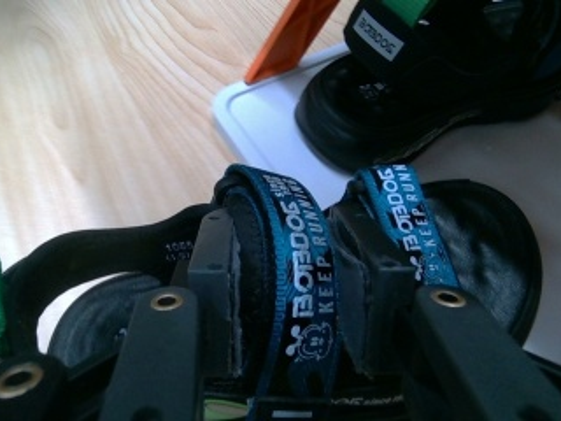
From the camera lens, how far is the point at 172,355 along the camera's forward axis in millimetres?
53

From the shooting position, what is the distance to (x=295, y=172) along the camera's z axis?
21.6 cm

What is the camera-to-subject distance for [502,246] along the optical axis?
4.97 inches

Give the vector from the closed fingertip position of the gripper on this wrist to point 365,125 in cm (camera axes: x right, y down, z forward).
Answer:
(4.3, -5.0, 8.7)

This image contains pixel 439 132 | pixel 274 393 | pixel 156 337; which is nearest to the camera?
pixel 156 337

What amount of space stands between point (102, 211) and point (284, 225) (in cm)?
15.9

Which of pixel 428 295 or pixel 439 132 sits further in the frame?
pixel 439 132

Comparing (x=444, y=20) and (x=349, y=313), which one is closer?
(x=349, y=313)

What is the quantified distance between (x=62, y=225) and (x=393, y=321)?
0.19 m

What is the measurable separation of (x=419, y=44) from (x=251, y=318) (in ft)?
0.49

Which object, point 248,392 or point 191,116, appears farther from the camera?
point 191,116

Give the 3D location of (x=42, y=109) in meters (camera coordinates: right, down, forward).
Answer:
(-0.160, -0.068, 0.243)

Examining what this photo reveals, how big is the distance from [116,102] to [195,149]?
71 mm

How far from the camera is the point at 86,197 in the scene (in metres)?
0.21

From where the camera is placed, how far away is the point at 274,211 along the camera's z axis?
84 mm

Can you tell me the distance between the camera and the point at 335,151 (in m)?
0.21

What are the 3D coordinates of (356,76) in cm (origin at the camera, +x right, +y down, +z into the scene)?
(4.2, -7.6, 21.8)

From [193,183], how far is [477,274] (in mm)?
152

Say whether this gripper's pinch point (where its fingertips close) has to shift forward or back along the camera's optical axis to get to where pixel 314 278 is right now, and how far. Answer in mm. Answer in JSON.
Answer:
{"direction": "back", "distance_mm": 33}

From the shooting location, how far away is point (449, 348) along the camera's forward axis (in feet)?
0.18

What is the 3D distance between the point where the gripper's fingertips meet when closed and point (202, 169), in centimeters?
12.5

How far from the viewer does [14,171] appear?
21.6 centimetres

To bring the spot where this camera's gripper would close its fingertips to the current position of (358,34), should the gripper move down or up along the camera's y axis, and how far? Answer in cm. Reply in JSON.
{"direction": "up", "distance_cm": 8.7}

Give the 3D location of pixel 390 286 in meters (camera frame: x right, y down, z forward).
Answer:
(0.019, 0.014, 0.070)

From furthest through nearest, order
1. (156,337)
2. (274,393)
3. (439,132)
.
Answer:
(439,132), (274,393), (156,337)

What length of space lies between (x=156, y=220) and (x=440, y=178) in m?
0.16

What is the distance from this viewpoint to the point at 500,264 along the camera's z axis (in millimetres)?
124
